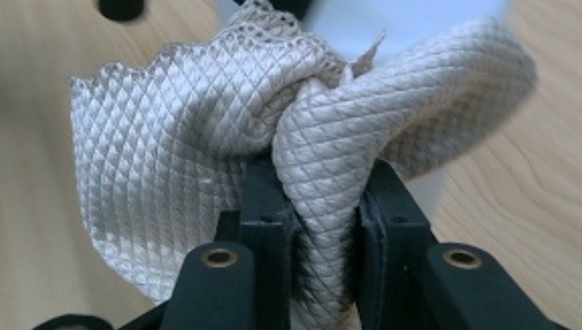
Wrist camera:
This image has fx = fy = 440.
Along the camera's viewing axis, the bunched beige waffle-weave cloth seen at (184,148) is 8.9 cm out.
From the lens, the spot at (106,104) is about 9.0 cm away.
The spot at (136,27) lies at roughly 33.0 cm from the camera.
The z-distance from the camera to the spot at (500,146) is 23.8 cm.
As far as I can tell, the spot at (554,130) is 24.4 cm from the camera.
The estimated distance from the spot at (19,254) to the bunched beige waffle-weave cloth seen at (184,148) is 16.9 cm.
